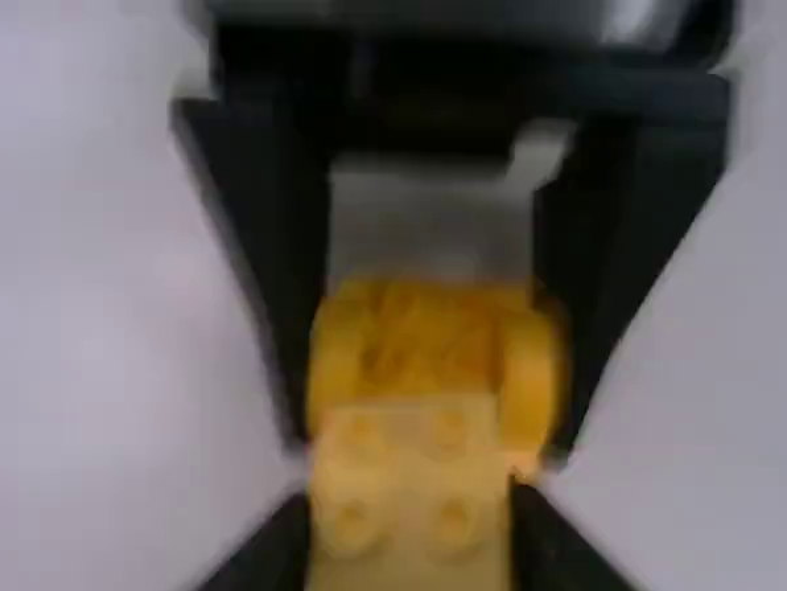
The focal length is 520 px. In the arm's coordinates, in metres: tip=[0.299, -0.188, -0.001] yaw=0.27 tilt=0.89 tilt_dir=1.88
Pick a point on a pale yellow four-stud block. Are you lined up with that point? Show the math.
Pale yellow four-stud block: at (406, 509)
Spot straight below the gripper: (412, 509)
Offset right in the image ≈ 0.000 m
Offset up in the image ≈ -0.001 m
Image right, in the arm's axes = (cos(yaw), sin(yaw)) = (cos(0.27), sin(0.27)) = (0.964, 0.267)
Image up, in the arm's axes = (-sin(yaw), cos(yaw)) = (-0.267, 0.964)
Move = offset right · image right + offset up · image up = 0.000 · (0.964, 0.267) + (-0.001) · (-0.267, 0.964) = (0.000, -0.001) m
Goal = tip + move = (0.299, -0.188) + (0.000, -0.001) = (0.299, -0.189) m
Distance to move = √(0.000² + (-0.001)²) = 0.001 m
Lined up (within 0.02 m)? 0.001 < 0.02, so yes
